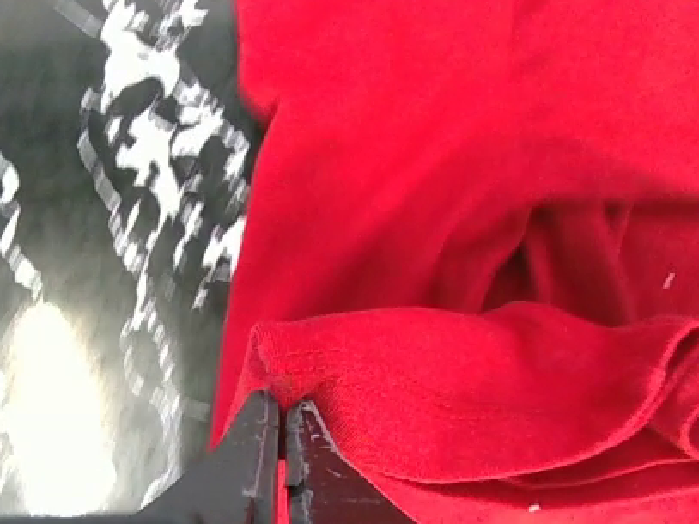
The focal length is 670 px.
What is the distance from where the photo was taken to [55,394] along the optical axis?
27.2cm

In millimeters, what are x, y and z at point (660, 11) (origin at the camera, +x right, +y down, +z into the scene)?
(127, -103, 296)

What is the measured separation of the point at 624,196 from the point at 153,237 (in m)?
0.196

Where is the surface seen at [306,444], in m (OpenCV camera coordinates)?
(-0.007, 0.029, 0.106)

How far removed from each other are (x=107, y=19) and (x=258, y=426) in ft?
0.696

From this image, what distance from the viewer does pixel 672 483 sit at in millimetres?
179

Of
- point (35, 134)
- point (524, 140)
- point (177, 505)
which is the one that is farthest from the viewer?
point (524, 140)

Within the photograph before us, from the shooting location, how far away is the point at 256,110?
0.905ft

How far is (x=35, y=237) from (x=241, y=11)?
12.3 cm

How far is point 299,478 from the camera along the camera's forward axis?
93 mm

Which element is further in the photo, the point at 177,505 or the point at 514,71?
the point at 514,71

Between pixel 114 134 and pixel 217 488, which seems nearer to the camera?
pixel 217 488

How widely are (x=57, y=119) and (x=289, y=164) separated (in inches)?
3.74

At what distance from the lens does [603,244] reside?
286 millimetres

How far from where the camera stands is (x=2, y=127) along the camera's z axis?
0.856 ft

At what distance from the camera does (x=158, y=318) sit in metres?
0.278

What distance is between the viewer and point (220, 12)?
0.274m

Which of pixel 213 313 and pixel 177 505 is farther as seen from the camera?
pixel 213 313

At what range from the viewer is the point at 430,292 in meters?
0.274

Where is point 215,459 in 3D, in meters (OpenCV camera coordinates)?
(-0.020, 0.030, 0.097)

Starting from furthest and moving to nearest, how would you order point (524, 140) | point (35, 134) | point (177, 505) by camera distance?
1. point (524, 140)
2. point (35, 134)
3. point (177, 505)
